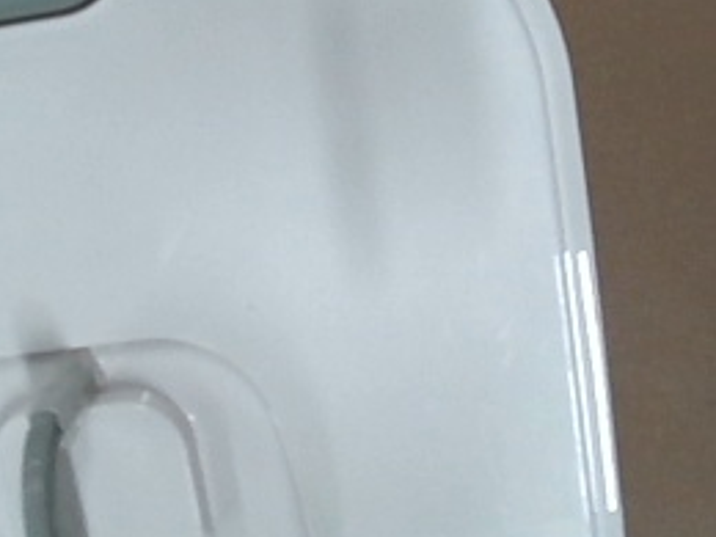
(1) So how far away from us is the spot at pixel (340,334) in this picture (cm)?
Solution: ~23.8cm
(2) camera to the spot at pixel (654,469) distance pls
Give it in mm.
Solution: ~406mm
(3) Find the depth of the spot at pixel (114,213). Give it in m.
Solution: ~0.229m
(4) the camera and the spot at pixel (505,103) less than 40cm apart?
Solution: yes
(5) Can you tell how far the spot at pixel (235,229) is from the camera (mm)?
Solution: ~230mm
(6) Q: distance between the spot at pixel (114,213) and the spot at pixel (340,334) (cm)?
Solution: ~5.6cm
